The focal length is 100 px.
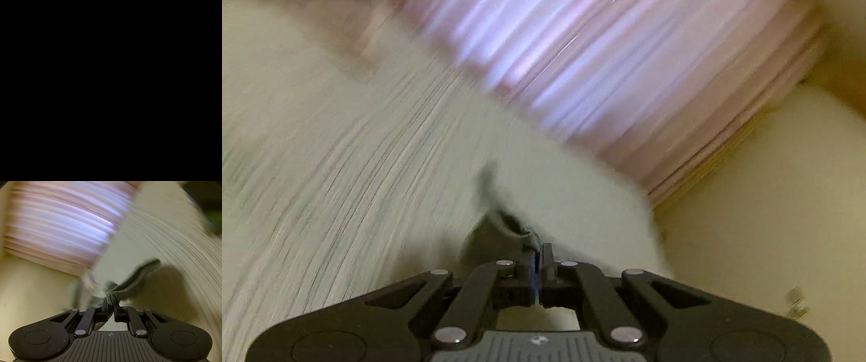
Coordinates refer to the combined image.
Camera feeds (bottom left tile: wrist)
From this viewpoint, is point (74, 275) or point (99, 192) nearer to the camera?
point (99, 192)

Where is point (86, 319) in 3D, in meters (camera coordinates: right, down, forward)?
(-0.016, 0.034, 0.071)

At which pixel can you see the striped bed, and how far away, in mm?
(173, 237), 377 mm

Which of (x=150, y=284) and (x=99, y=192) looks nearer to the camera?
(x=150, y=284)

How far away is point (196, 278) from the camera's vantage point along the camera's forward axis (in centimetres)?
25.5

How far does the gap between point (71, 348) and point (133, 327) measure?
4.1cm

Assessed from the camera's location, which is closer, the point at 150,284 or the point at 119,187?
the point at 150,284

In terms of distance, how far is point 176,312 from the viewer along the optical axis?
28.8 centimetres

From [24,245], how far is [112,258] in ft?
5.247

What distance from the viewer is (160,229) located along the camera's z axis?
462 mm

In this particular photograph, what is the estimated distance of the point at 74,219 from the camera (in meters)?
1.279

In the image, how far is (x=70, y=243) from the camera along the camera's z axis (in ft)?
4.967

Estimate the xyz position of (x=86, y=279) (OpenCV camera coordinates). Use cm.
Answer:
(-25.7, 6.2, 116.9)

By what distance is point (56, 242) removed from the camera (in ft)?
4.720

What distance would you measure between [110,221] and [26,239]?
1.435m

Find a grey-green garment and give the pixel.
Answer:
(133, 281)

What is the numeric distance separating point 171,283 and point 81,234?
56.88 inches

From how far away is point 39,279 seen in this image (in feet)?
5.094

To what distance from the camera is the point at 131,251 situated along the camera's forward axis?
0.660 meters
